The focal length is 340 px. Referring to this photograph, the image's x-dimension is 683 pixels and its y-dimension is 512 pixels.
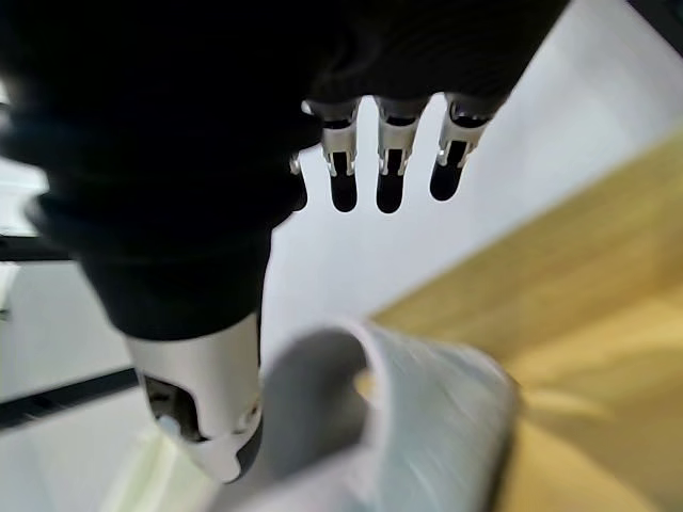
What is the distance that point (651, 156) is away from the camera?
0.19 m

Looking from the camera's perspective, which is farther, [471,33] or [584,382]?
[584,382]

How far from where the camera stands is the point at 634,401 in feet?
0.54

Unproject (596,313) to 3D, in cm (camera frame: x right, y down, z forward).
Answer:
(16.2, 2.4, 20.2)

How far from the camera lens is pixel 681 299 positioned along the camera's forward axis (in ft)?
0.59

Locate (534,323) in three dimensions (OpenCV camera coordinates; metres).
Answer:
(0.136, 0.033, 0.220)

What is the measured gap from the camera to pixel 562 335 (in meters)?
0.21

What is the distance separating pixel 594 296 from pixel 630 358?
0.04 metres

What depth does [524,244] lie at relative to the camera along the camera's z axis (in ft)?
0.73

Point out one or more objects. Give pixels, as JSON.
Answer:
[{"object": "grey slipper", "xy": [406, 428]}]

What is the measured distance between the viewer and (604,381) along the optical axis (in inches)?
7.41

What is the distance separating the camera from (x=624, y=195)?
19.6 centimetres

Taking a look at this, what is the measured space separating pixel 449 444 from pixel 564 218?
18.6 centimetres

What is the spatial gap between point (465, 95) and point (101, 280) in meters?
0.09

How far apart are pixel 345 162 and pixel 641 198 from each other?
17.7cm

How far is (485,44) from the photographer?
0.206 feet

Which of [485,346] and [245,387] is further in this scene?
[485,346]

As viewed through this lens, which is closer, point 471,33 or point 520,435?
point 471,33
